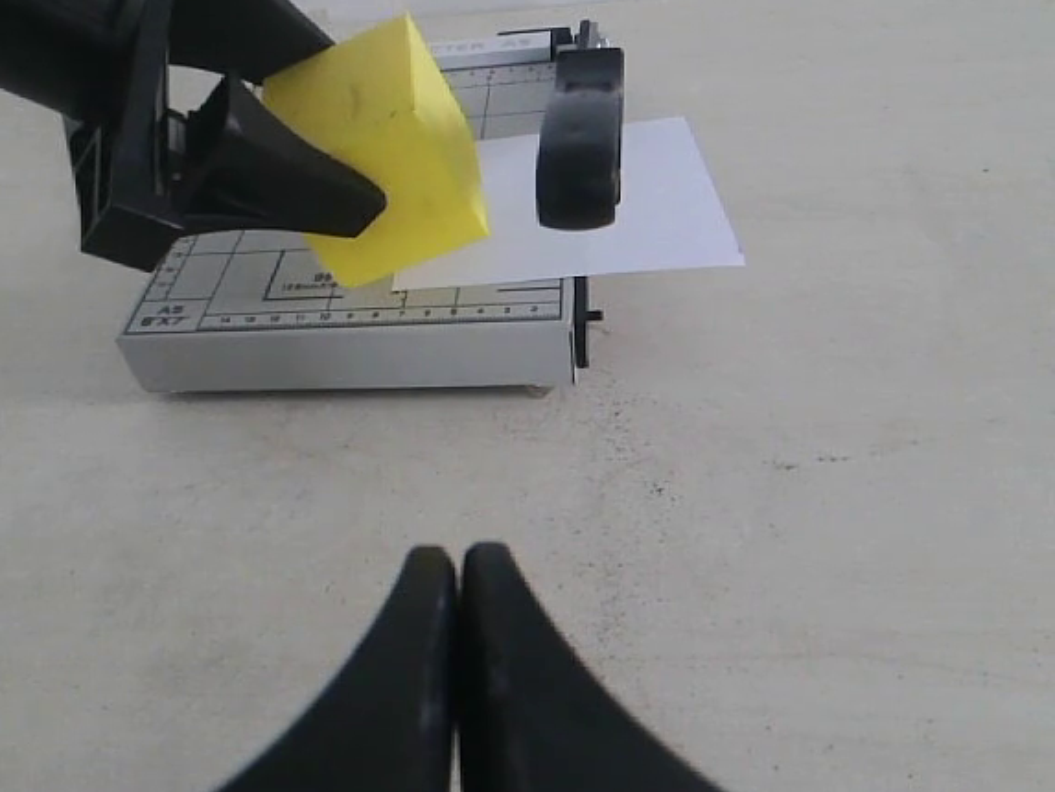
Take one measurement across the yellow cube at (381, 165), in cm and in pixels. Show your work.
Actual size ≈ 8.3 cm
Edge pixels: (335, 46), (419, 263)
Apparent size = √((419 − 335)² + (263 − 46)²) = 233 px
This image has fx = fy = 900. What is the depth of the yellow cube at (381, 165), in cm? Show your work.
Distance = focal length × actual size / apparent size = 900 × 8.3 / 233 = 32.1 cm
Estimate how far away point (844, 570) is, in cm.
28.3
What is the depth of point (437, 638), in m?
0.091
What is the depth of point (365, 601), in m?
0.298
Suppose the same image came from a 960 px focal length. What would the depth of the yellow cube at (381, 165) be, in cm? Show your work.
Distance = focal length × actual size / apparent size = 960 × 8.3 / 233 = 34.2 cm
